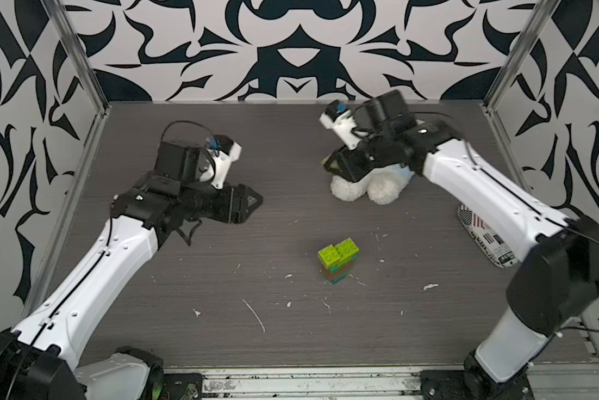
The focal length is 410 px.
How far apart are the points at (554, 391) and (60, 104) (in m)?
1.25
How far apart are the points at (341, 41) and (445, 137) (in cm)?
58.8
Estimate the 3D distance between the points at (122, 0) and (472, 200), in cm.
91.0
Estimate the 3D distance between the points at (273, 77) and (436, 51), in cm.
46.3
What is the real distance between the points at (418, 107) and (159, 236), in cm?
94.4
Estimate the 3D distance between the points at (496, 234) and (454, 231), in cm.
47.7
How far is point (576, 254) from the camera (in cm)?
49.7
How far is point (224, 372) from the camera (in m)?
0.78
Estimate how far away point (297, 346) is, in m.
0.81
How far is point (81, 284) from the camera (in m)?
0.46
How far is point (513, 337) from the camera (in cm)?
57.1
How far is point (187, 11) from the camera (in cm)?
104.6
